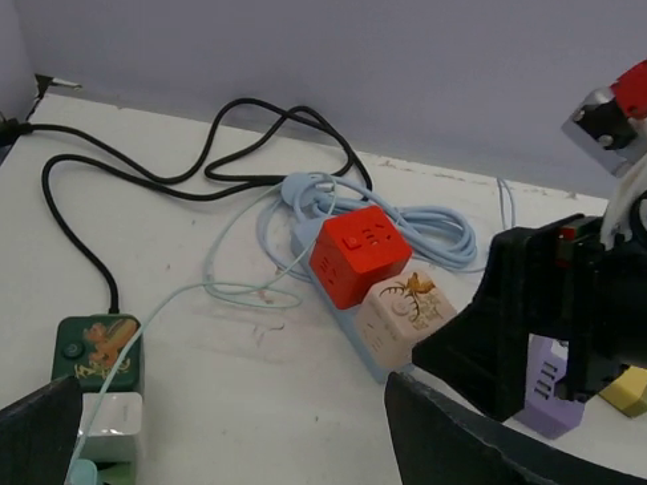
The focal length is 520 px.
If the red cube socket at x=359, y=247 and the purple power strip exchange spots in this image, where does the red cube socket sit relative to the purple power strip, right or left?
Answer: right
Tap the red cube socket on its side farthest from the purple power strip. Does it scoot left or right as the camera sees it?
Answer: right
